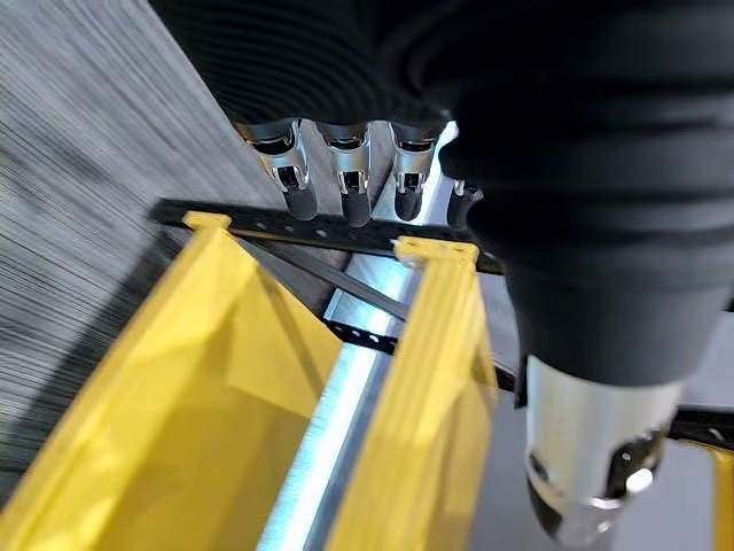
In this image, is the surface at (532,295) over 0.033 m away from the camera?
yes
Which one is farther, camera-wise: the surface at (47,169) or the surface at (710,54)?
surface at (47,169)
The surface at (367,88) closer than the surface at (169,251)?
yes
